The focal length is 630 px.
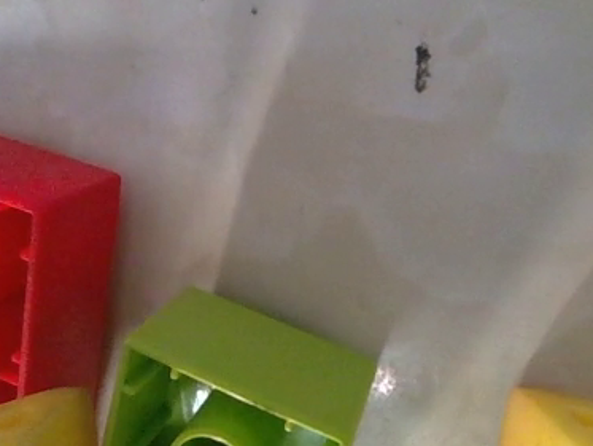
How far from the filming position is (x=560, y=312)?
0.285 ft

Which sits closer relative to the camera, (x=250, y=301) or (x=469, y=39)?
(x=469, y=39)

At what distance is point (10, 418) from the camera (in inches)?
3.19

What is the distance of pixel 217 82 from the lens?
0.092 m

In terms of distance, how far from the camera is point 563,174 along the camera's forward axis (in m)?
0.081

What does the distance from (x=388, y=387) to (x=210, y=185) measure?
0.136 feet

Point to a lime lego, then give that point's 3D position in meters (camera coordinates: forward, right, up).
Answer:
(234, 422), at (0.091, -0.009, -0.028)

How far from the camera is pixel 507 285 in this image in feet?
0.289

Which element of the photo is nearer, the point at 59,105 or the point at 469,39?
the point at 469,39

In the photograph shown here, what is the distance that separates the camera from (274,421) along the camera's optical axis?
0.096m

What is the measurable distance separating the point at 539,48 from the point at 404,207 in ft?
0.091

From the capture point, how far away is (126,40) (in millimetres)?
95

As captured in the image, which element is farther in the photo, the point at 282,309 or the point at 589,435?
the point at 282,309

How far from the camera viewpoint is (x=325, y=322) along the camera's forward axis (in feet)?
0.322

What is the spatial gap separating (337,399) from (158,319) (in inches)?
1.12

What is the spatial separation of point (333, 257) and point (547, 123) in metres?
0.036

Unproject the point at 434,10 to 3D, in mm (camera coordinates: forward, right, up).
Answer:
(80, 18, 28)

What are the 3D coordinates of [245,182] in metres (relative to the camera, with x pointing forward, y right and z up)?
(0.095, -0.008, 0.006)
